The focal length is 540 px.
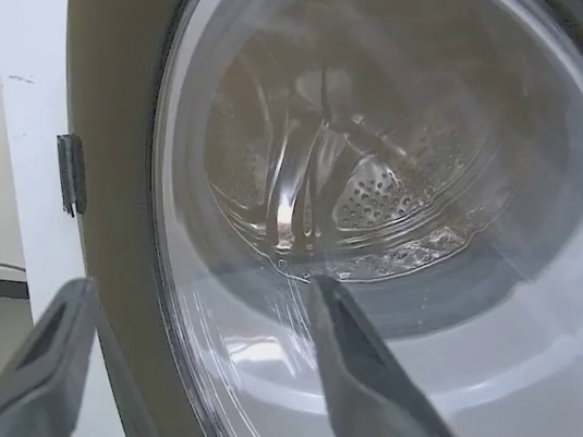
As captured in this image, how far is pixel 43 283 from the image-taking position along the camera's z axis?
1.483 ft

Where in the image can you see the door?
(413, 211)

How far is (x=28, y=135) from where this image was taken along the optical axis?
15.92 inches

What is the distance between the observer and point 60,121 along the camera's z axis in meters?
0.399

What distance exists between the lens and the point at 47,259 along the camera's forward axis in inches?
17.41
